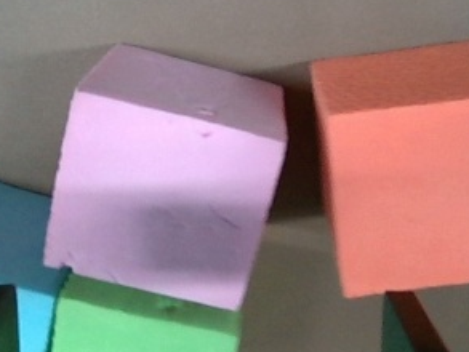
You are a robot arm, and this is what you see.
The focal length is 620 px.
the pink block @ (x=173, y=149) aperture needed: 63 mm
